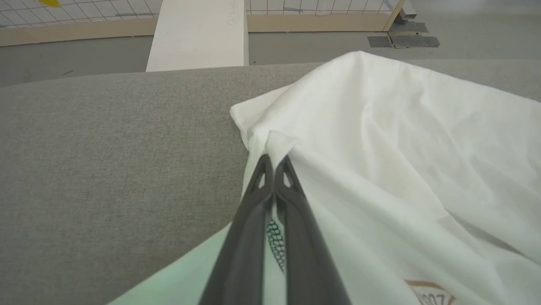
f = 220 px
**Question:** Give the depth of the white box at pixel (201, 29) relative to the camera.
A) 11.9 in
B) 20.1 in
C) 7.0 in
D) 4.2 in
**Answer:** B)

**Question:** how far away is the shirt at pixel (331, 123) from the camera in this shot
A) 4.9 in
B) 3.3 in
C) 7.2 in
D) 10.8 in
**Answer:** C)

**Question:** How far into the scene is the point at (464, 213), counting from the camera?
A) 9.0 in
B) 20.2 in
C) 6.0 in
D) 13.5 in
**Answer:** C)

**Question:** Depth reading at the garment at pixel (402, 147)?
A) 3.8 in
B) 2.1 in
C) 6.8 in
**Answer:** C)

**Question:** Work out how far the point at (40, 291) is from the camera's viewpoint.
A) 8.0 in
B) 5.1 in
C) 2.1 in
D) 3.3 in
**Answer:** B)

